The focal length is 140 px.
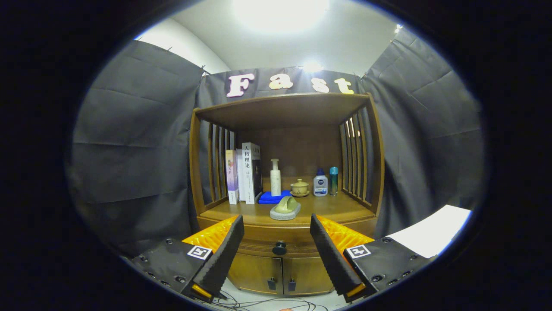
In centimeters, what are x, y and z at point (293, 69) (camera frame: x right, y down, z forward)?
(15.0, -112.9, 121.1)

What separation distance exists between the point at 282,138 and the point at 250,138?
0.545ft

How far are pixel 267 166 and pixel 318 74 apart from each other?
127.0cm

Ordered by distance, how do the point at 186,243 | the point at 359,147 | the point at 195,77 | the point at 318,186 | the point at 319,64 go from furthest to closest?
the point at 319,64 → the point at 195,77 → the point at 318,186 → the point at 359,147 → the point at 186,243

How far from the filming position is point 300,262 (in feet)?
0.953

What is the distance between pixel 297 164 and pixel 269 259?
488 millimetres

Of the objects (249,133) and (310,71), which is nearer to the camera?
(249,133)

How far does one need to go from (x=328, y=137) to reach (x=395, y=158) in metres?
0.666

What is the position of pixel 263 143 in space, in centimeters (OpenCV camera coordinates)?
(-7.9, -10.3, 69.7)

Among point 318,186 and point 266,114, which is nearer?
point 266,114

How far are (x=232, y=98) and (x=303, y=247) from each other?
142.4 centimetres

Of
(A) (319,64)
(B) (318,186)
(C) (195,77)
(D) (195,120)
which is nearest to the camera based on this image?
(D) (195,120)

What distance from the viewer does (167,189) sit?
70.2 centimetres

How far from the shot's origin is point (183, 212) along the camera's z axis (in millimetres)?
760

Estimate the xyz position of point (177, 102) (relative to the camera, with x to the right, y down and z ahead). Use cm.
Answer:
(-82.9, -54.6, 82.4)

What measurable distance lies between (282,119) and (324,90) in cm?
93.2

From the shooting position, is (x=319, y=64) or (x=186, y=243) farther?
(x=319, y=64)

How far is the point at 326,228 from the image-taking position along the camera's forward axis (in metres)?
0.110

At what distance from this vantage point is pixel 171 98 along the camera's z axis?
76.2 cm

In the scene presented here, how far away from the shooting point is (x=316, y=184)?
1.880ft

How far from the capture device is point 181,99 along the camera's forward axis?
86.7 centimetres

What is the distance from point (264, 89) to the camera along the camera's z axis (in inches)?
47.55

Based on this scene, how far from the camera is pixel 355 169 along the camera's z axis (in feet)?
1.602
